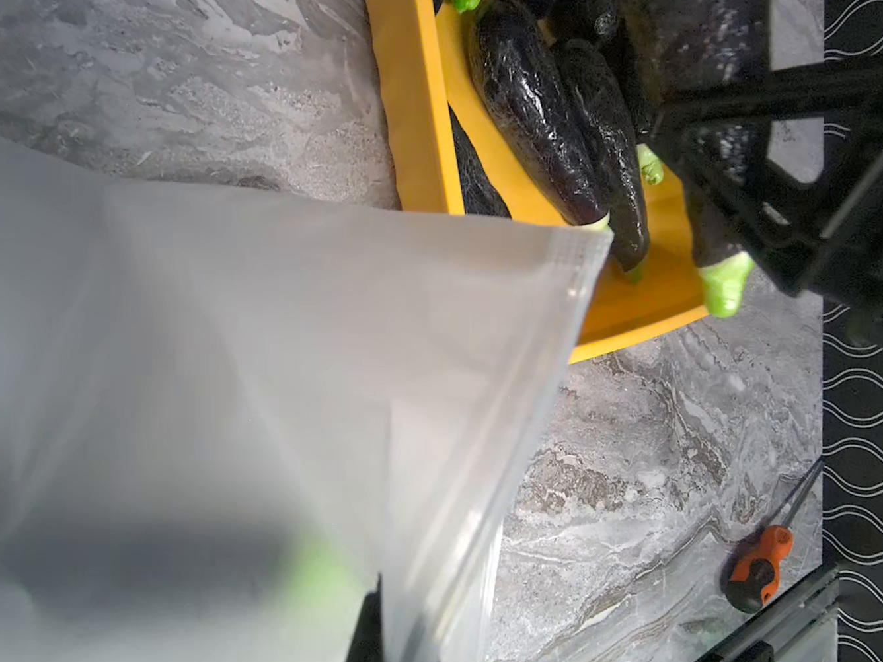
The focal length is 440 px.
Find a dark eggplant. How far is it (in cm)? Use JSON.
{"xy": [509, 56], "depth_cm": 23.9}
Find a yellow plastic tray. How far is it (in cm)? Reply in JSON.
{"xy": [421, 56], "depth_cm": 19.4}
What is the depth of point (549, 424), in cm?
31.7
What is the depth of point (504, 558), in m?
0.30
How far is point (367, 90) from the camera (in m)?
0.24
